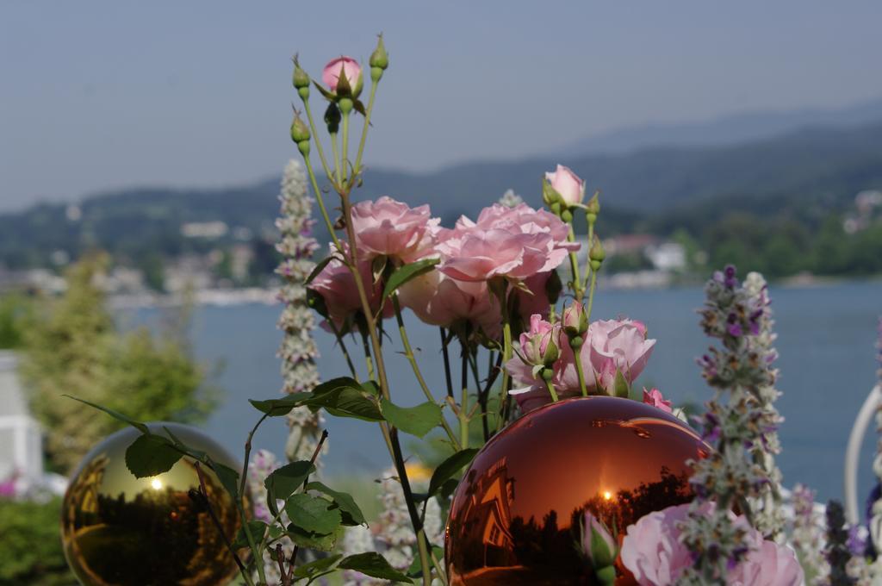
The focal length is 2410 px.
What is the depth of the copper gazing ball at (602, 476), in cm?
132.2
